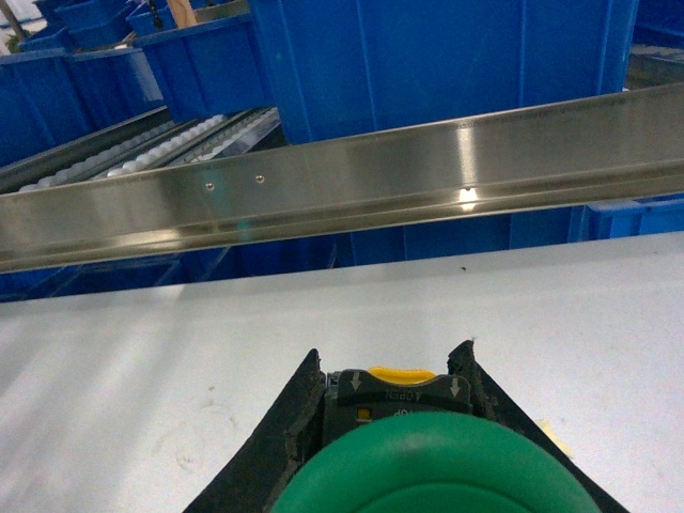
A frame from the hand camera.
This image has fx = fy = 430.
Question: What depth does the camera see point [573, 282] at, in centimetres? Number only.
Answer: 44.7

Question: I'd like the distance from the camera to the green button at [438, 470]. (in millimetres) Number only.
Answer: 62

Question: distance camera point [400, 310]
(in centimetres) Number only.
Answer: 46.5

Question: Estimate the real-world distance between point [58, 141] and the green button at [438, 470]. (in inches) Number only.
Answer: 38.8

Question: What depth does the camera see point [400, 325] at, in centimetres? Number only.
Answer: 44.8

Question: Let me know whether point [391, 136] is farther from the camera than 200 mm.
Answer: yes

